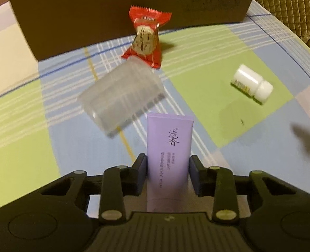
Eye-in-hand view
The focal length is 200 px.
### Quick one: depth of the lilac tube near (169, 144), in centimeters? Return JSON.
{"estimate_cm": 13.0}

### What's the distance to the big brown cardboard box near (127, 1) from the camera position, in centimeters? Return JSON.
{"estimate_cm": 19.3}

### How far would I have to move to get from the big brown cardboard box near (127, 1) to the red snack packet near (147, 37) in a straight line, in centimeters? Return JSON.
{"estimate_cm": 5.5}

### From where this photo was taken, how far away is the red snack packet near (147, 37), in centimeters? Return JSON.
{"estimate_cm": 20.0}

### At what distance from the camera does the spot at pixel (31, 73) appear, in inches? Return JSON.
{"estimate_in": 8.4}

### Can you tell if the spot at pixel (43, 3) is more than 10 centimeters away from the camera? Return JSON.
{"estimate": true}

